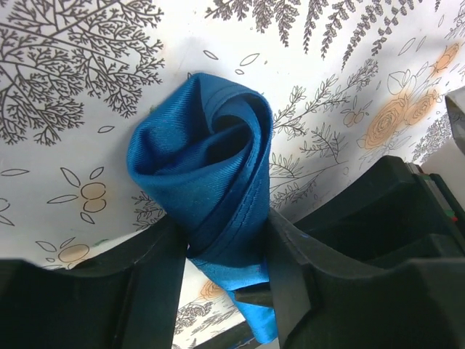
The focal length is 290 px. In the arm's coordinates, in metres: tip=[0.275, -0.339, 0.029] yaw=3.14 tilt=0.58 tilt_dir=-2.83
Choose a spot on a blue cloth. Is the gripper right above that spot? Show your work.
Blue cloth: at (199, 150)
Spot straight below the gripper: (224, 211)
Error right in the picture ≈ -0.013 m
Error up in the picture ≈ 0.045 m
Picture right, in the arm's axes = (cos(yaw), sin(yaw)) = (cos(3.14), sin(3.14)) = (-1.000, 0.002)
Picture up, in the arm's axes = (-sin(yaw), cos(yaw)) = (-0.002, -1.000)
Move = error right × picture right + error up × picture up = -0.013 × (-1.000, 0.002) + 0.045 × (-0.002, -1.000) = (0.013, -0.045) m
Goal = tip + move = (0.275, -0.339) + (0.013, -0.045) = (0.288, -0.384) m
Length of the move = √(0.013² + (-0.045)²) = 0.047 m
Lined up (within 0.02 m)? 0.047 ≥ 0.02, so no
